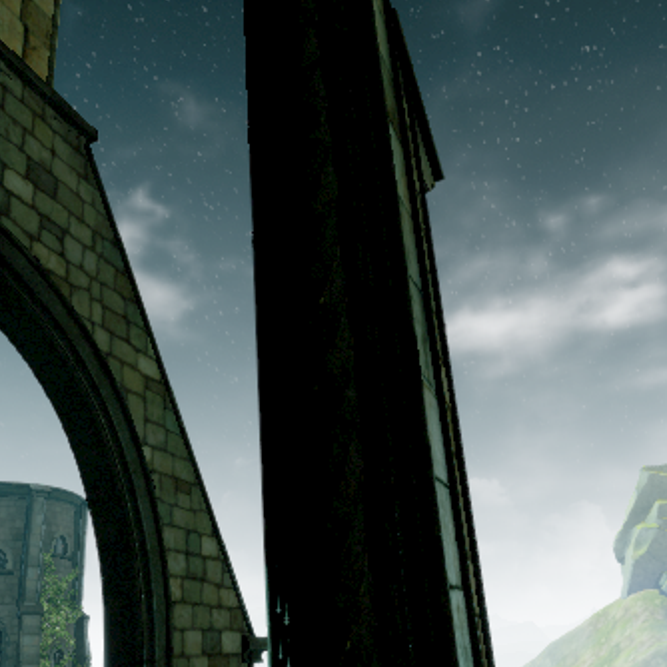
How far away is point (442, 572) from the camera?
2439mm

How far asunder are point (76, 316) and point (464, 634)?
5.60 meters

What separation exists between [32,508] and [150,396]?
78.1 feet

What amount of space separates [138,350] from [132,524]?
2144mm

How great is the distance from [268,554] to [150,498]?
486cm

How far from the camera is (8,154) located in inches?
260

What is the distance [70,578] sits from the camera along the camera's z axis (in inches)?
1076

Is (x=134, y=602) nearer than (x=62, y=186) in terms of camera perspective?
Yes

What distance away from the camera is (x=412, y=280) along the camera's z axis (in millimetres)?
3333

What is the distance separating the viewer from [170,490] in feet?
24.4

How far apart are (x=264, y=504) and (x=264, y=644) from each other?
6.44m

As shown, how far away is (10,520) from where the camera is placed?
26.7 meters

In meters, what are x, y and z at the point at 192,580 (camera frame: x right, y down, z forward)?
(-1.74, 3.06, 7.32)

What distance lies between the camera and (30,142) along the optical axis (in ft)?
22.9

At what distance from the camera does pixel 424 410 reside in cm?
277

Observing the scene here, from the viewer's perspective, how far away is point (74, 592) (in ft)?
91.6

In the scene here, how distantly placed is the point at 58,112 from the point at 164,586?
564 centimetres

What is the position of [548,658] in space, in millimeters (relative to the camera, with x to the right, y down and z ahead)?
(22098, 34067, 65241)

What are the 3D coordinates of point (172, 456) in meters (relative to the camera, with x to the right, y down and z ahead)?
(-2.03, 1.57, 7.68)
